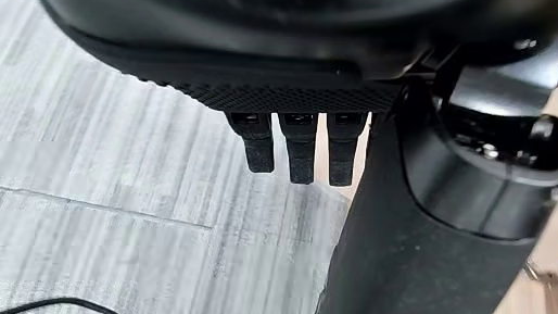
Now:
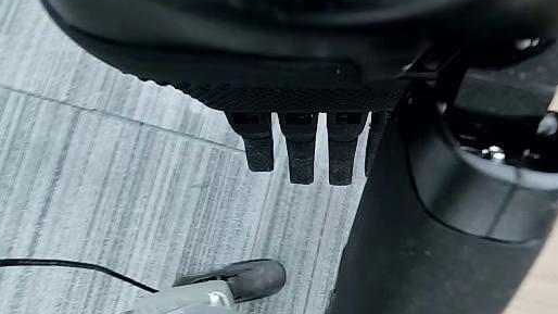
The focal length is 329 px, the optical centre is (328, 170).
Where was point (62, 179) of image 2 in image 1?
out of view
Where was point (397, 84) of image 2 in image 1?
on the gripper
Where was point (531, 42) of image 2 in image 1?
on the gripper
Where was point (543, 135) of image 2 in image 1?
on the gripper
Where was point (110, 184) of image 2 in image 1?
[28, 267]
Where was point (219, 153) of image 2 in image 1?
[150, 227]
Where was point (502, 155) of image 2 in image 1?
on the gripper
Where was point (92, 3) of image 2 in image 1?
on the gripper
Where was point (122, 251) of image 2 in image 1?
out of view
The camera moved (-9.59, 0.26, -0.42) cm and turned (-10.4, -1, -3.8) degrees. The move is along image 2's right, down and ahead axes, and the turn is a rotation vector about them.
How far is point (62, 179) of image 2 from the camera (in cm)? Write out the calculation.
Match in image 1: out of view, so can't triangulate
Depth by eye ≈ 47.2 cm
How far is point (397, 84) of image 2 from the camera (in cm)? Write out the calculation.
Match in image 1: it moves with the camera, so can't triangulate
Depth by eye ≈ 6.6 cm
